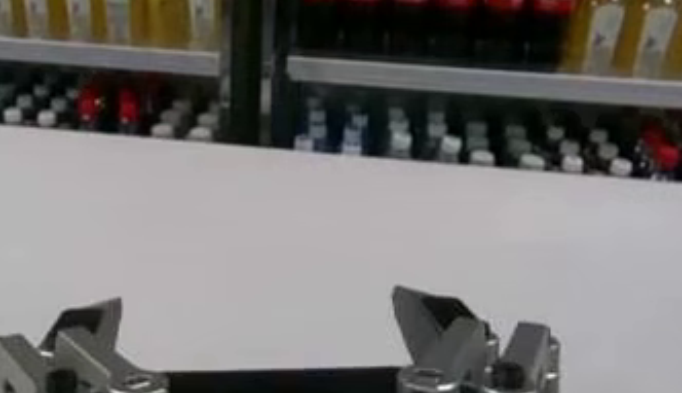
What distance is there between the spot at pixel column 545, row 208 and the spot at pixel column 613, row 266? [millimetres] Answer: about 79 millimetres
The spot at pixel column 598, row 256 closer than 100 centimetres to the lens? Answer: yes
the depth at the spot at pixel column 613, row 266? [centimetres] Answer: about 51.1 centimetres
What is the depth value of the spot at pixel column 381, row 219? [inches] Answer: about 21.2 inches
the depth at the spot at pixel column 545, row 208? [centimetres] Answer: about 57.4 centimetres
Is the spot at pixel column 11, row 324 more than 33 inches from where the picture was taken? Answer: no
